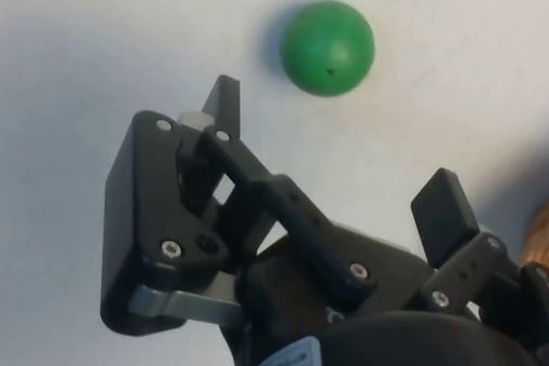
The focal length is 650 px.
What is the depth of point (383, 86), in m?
0.35
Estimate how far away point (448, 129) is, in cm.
36.7
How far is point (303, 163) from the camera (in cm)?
37.8
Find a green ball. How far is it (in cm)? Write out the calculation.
Location: (327, 49)
Opposite edges: (294, 82), (361, 15)
Size in pixels = √((361 − 294)² + (82 − 15)²) = 95 px
True size ≈ 4.2 cm
Depth = focal length × true size ÷ size in pixels = 650 × 4.2 ÷ 95 = 28.7 cm
